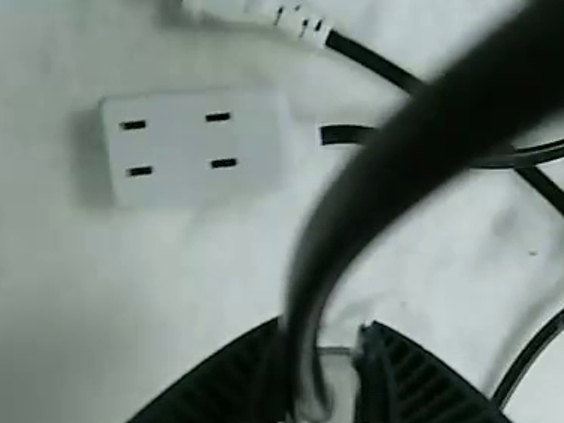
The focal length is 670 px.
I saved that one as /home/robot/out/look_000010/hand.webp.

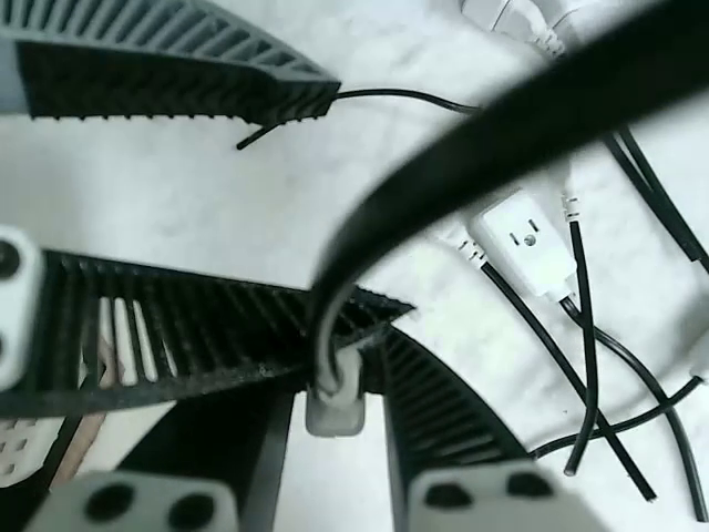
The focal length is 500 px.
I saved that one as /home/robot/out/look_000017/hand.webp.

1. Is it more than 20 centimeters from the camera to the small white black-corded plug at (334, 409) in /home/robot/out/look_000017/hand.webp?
no
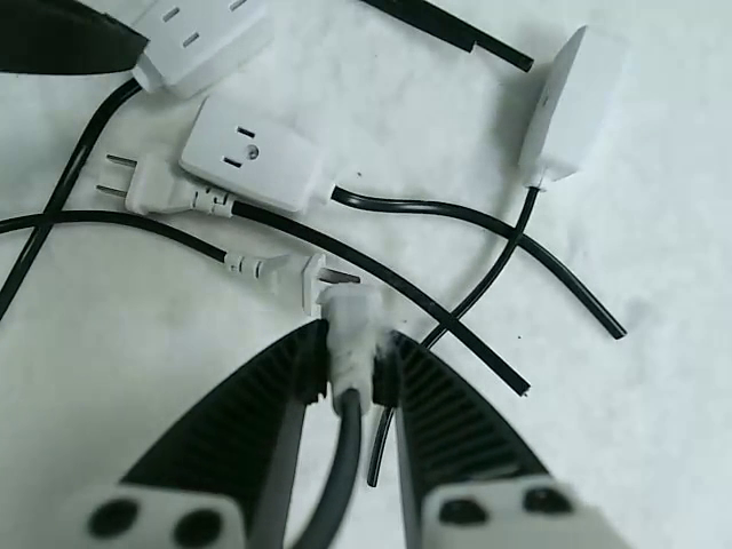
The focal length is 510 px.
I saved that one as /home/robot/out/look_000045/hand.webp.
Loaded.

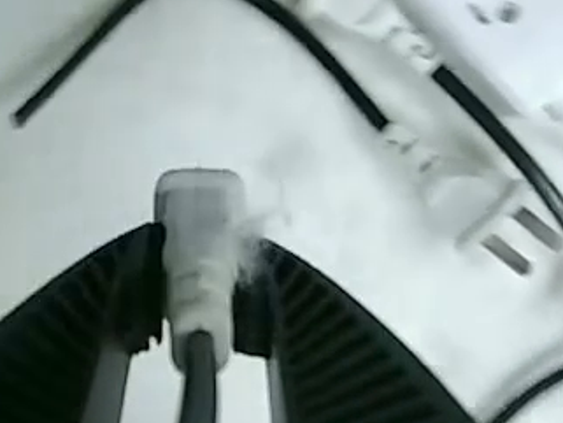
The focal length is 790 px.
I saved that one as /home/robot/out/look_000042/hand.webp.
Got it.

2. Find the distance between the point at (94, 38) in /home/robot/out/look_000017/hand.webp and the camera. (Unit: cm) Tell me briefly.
Looks like 8.2 centimeters.
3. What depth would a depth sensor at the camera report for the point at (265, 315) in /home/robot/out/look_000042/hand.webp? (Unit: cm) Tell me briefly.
12.2 centimeters from the camera.
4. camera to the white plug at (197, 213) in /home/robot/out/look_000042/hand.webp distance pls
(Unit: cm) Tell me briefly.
13.2 centimeters, roughly.
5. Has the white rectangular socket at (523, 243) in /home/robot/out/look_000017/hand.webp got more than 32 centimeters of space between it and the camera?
no
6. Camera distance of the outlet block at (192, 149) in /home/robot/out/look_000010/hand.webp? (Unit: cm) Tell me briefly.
Roughly 19.5 centimeters from the viewpoint.
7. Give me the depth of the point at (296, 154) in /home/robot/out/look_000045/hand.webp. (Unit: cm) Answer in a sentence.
The point at (296, 154) in /home/robot/out/look_000045/hand.webp sits about 18.6 centimeters away.
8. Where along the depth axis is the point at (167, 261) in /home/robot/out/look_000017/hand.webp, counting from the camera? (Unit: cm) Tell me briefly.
24.8 centimeters from the camera.
